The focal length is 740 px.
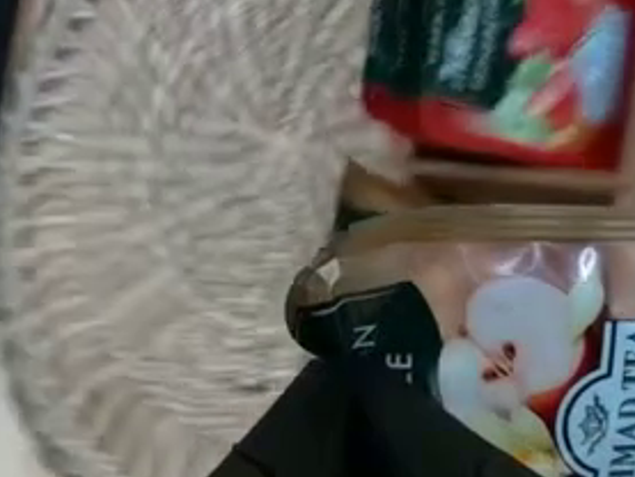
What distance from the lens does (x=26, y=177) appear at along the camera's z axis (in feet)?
1.242

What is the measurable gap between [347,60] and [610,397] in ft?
0.733

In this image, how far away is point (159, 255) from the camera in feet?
1.090

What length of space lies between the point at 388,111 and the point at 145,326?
0.537 feet

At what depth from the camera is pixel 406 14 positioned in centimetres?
22.4

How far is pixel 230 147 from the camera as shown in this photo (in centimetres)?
32.8

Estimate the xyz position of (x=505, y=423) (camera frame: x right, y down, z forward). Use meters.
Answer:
(0.028, 0.027, 0.110)

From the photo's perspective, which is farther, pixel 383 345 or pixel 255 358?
pixel 255 358

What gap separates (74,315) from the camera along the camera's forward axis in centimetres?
34.6

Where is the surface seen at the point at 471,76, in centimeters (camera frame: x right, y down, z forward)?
(4.3, -4.5, 21.3)

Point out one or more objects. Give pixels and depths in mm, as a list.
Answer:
- pale tea sachet (576, 361): 111 mm

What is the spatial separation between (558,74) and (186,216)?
173mm

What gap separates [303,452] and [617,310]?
0.059 m

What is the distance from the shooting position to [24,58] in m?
0.399

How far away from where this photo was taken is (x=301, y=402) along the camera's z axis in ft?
0.288

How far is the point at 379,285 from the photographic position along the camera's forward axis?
0.337 feet

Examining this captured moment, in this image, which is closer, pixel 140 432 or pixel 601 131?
pixel 601 131

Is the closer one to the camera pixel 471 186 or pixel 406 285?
pixel 406 285
